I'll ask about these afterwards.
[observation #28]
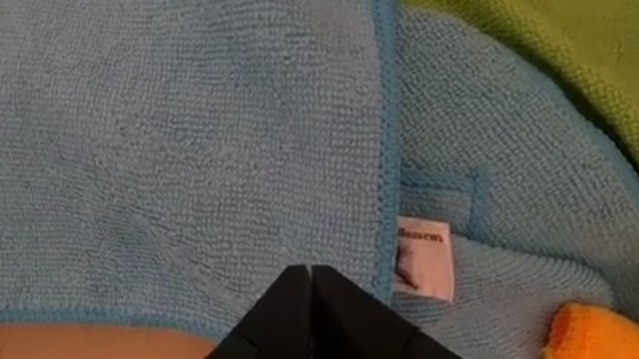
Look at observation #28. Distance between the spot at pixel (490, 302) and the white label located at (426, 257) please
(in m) 0.037 m
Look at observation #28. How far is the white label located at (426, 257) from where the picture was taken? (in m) 0.140 m
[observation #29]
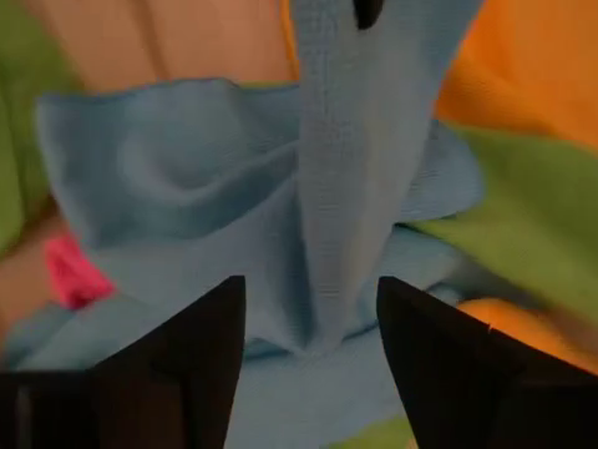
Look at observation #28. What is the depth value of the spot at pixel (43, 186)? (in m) 0.157 m
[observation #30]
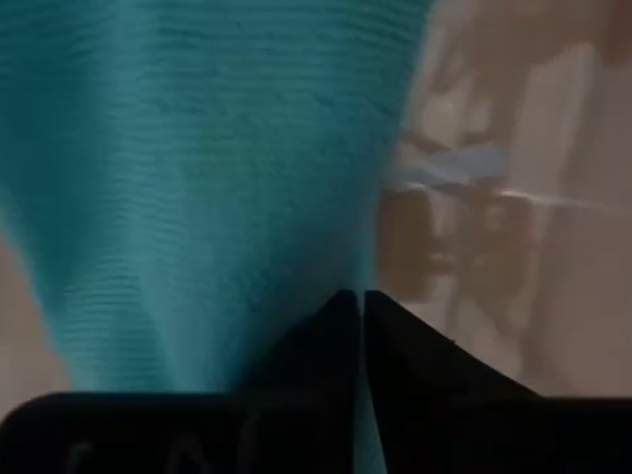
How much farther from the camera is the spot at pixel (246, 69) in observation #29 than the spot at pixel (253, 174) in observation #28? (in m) 0.099 m
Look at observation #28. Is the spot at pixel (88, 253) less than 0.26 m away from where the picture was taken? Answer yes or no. Yes
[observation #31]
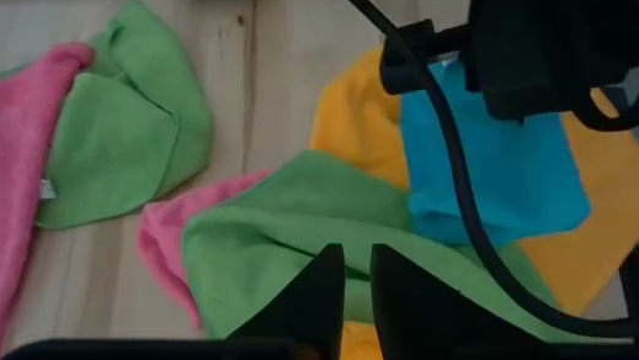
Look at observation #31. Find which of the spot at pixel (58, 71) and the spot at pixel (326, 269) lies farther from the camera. The spot at pixel (58, 71)
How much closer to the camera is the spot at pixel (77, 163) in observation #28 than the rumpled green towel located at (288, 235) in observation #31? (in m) 0.165 m
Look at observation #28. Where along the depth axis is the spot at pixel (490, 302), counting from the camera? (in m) 0.163 m
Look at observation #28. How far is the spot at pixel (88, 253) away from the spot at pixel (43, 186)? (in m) 0.026 m
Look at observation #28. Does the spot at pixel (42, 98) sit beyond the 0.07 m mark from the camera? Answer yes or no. Yes
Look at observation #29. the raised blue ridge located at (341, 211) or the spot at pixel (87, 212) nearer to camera The raised blue ridge located at (341, 211)
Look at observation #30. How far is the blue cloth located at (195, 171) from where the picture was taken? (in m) 0.108 m
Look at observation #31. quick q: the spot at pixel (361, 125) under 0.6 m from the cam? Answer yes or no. Yes
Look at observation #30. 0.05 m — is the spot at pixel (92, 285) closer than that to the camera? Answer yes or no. No
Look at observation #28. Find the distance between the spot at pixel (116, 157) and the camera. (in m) 0.148 m
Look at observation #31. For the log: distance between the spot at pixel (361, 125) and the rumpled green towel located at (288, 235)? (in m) 0.132 m
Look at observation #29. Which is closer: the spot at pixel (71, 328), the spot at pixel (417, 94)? The spot at pixel (417, 94)
